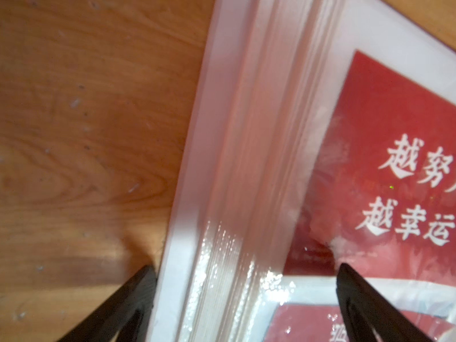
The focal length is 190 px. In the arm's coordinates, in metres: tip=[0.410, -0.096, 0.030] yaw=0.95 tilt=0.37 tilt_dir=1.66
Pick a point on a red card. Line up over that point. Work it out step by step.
Red card: pixel (408, 207)
Where the gripper would land: (242, 274)
Offset right in the image ~ 0.094 m
Offset up in the image ~ 0.025 m
Image right, in the arm's axes = (cos(yaw), sin(yaw)) = (cos(0.95), sin(0.95)) = (0.582, 0.813)
Image up, in the arm's axes = (-sin(yaw), cos(yaw)) = (-0.813, 0.582)
Move = offset right * image right + offset up * image up = 0.094 * (0.582, 0.813) + 0.025 * (-0.813, 0.582) = (0.034, 0.091) m
New position = tip + move = (0.410, -0.096) + (0.034, 0.091) = (0.444, -0.005) m
Length of the move = sqrt(0.034**2 + 0.091**2) = 0.097 m
Lined up to begin with (within 0.02 m)? 0.097 >= 0.02, so no
